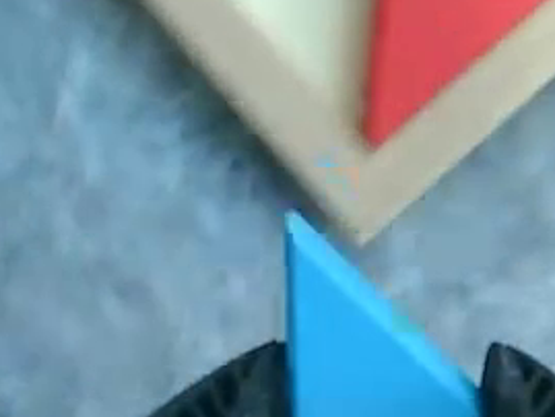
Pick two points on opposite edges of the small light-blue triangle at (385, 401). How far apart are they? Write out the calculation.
Real size ≈ 2.5 cm
Endpoints: (292, 404), (478, 400)
Apparent size = √((478 − 292)² + (404 − 400)²) = 186 px
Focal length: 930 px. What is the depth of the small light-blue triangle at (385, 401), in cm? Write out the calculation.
Depth = focal length × real size ÷ apparent size = 930 × 2.5 ÷ 186 = 12.5 cm
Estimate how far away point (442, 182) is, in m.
0.15
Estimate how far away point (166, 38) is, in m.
0.14
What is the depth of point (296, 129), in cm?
14.1
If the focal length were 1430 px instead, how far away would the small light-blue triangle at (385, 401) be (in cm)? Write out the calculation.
Depth = focal length × real size ÷ apparent size = 1430 × 2.5 ÷ 186 = 19.2 cm
